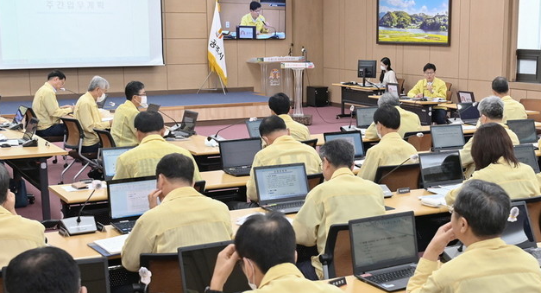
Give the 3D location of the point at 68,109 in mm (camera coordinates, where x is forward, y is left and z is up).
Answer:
(9291, 2533, 468)

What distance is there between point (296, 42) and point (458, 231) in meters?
13.3

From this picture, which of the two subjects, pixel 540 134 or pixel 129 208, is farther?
pixel 540 134

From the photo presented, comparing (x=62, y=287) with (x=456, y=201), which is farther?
(x=456, y=201)

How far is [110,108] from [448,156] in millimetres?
6628

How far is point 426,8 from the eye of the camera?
13.0 m

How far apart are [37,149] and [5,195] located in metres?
3.60

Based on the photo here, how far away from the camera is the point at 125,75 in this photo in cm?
1418

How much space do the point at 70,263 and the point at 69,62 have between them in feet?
39.6

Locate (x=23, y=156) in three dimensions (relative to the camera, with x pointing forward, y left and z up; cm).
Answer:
(663, 220, -8)

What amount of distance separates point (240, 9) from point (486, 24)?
542cm

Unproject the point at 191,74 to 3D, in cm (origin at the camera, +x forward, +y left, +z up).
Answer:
(1486, 159, 146)

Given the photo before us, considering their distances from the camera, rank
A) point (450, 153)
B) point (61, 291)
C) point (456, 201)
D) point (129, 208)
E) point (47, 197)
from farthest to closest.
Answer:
1. point (47, 197)
2. point (450, 153)
3. point (129, 208)
4. point (456, 201)
5. point (61, 291)

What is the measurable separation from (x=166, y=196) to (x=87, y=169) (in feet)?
19.3

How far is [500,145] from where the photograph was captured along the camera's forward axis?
4.44 meters

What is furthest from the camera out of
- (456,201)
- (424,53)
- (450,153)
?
(424,53)

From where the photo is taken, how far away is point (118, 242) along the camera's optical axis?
4.02m

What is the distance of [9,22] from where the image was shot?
1303 cm

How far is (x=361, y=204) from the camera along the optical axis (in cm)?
394

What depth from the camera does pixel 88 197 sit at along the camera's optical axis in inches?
197

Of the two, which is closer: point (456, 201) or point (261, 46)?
point (456, 201)

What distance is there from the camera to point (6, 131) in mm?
8159

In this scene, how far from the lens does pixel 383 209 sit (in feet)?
13.2
